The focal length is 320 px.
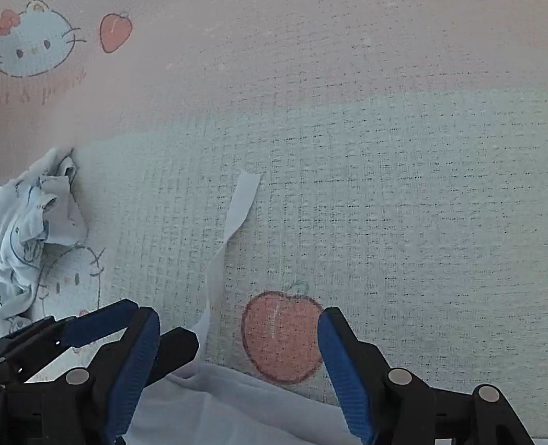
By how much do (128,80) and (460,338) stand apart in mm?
396

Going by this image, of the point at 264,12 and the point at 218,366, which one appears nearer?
the point at 218,366

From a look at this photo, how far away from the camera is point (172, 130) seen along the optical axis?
26.4cm

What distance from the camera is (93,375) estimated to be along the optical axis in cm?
6.9

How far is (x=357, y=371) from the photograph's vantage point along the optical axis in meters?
0.082

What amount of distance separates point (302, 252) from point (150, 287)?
123mm

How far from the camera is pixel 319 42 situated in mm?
220

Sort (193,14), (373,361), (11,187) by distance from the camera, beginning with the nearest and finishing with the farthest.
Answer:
(373,361), (11,187), (193,14)

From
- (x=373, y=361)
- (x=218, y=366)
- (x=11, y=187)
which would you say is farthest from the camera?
(x=11, y=187)

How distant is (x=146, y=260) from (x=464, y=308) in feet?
0.734

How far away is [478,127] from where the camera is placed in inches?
6.24

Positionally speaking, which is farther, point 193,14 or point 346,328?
point 193,14

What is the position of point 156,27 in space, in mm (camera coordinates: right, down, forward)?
(-139, -243, 324)

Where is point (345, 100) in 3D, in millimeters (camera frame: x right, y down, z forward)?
(49, -81, 200)

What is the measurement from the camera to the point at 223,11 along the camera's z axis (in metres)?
0.277

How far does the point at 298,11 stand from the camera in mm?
236

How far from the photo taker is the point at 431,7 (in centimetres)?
18.6

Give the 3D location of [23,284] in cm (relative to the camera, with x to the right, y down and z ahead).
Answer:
(-25.5, 6.4, 25.1)

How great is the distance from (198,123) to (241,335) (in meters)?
0.169

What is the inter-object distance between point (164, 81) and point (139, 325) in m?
0.272

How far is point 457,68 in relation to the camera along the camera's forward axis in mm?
170

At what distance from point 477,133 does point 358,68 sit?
0.305ft

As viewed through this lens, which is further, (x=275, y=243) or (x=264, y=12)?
(x=264, y=12)
